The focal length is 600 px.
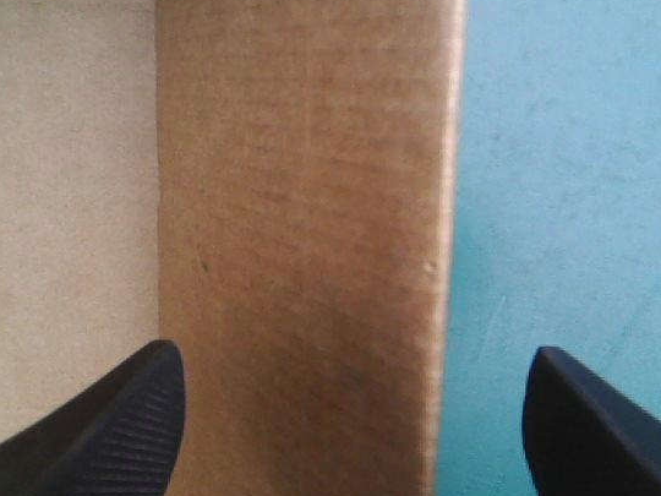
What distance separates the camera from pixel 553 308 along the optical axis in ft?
0.661

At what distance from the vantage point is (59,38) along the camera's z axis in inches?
7.65

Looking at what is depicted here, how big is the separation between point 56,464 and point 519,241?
0.157 m

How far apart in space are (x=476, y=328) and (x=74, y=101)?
0.497 feet

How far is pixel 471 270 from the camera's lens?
0.658 feet

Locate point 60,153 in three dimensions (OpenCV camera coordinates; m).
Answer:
(-0.088, -0.031, 0.200)

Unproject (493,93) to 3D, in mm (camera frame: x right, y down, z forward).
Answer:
(52, -49, 191)

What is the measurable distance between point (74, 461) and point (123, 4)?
0.513 feet

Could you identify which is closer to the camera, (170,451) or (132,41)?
(170,451)

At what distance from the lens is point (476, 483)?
0.213 meters

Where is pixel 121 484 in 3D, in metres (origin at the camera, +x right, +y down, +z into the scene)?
(-0.032, 0.036, 0.095)

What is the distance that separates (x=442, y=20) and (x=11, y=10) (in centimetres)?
16.9

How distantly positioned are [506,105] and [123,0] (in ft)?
0.412

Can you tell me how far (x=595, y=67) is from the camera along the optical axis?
0.188 m

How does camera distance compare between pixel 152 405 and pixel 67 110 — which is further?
pixel 67 110

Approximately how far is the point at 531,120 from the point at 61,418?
15.9cm

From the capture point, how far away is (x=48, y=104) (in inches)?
7.78

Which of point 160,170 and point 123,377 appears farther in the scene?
point 160,170

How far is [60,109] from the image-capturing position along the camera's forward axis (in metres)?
0.198

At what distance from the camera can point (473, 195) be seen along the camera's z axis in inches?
7.74

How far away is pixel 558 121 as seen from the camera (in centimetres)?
19.2
